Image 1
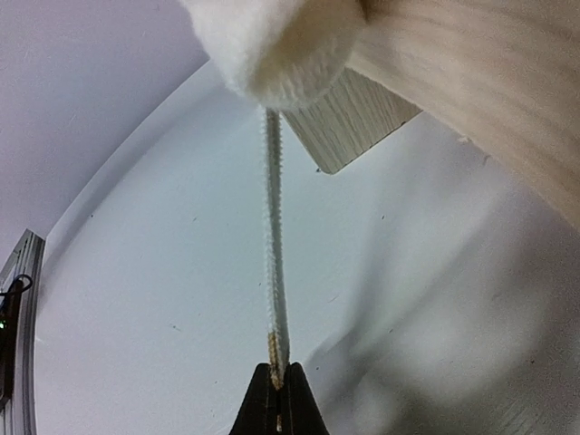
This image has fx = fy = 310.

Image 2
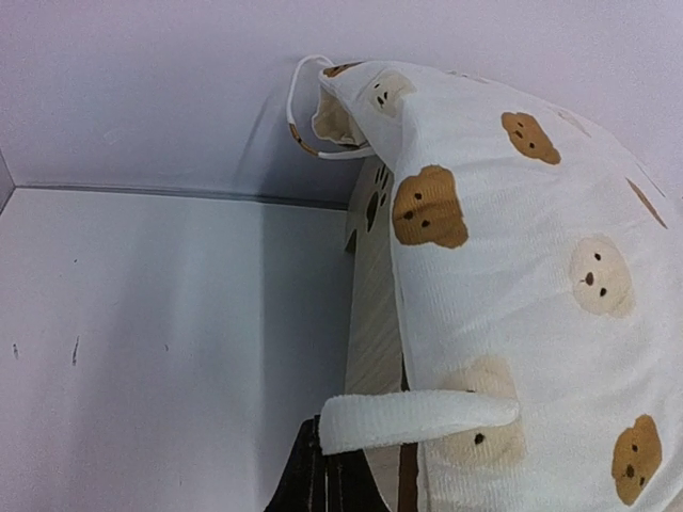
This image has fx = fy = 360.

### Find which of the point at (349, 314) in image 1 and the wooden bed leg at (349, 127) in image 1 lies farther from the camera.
wooden bed leg at (349, 127) in image 1

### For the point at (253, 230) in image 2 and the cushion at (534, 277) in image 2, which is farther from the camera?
point at (253, 230) in image 2

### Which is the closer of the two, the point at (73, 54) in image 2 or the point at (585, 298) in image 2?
point at (585, 298) in image 2

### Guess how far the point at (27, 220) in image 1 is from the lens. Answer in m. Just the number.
0.405

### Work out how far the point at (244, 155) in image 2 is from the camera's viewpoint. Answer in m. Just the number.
0.373

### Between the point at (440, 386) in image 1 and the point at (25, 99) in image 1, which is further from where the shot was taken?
point at (25, 99) in image 1

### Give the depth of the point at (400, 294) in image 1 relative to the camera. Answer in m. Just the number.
0.109

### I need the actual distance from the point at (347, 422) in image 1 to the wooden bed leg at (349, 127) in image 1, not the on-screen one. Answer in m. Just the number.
0.129

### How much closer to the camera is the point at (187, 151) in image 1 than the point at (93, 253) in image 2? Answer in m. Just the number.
0.042

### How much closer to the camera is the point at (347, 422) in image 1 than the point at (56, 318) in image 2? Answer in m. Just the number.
0.169

